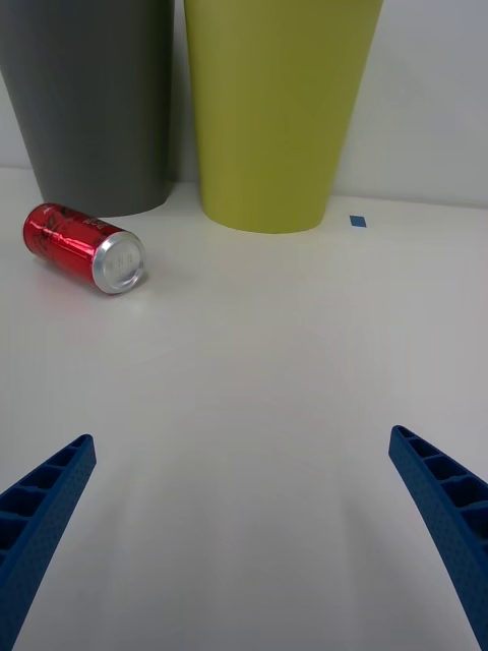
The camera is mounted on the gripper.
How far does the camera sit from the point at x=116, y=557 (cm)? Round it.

17 cm

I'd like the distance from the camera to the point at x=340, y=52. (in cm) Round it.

36 cm

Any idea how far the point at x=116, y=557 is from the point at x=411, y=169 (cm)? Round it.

60 cm

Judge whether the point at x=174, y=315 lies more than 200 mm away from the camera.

yes

